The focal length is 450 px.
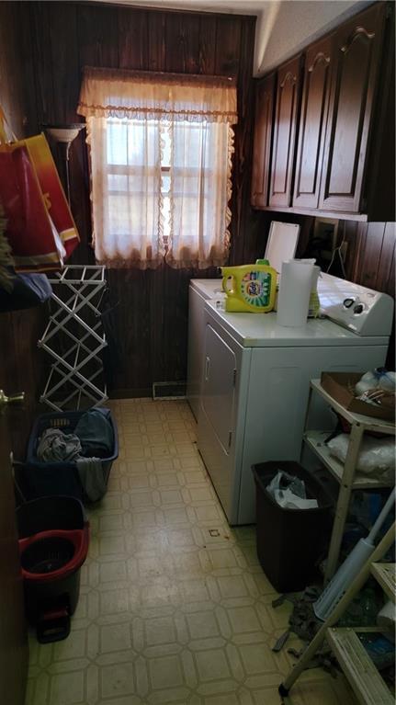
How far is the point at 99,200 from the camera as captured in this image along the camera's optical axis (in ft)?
9.32

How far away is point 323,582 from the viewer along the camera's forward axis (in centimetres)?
172

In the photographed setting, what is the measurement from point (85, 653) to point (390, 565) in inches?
40.7

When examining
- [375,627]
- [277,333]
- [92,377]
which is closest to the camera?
[375,627]

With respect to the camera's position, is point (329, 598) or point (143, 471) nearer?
point (329, 598)

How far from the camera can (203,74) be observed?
281 cm

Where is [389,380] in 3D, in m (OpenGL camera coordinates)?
(0.65, -0.10, -1.54)

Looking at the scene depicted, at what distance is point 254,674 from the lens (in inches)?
57.4

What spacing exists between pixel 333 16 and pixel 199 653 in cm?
240

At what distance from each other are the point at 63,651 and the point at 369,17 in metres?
2.39

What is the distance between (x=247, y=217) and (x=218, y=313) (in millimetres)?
1244

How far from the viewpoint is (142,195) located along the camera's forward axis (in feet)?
9.49

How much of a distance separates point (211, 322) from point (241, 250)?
107 centimetres

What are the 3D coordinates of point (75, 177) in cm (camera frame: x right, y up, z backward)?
(-78, 111, -287)

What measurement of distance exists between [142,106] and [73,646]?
9.07 feet

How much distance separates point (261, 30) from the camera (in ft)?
8.89

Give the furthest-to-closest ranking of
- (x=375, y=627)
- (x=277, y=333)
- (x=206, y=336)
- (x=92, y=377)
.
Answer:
(x=92, y=377) → (x=206, y=336) → (x=277, y=333) → (x=375, y=627)

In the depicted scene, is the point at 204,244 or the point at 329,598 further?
the point at 204,244

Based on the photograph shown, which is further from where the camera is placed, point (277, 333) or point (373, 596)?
point (277, 333)

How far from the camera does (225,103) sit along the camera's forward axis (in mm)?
2838

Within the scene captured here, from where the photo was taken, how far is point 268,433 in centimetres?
195

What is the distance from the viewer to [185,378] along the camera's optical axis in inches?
136

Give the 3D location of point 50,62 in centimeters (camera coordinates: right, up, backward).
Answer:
(-87, 171, -266)
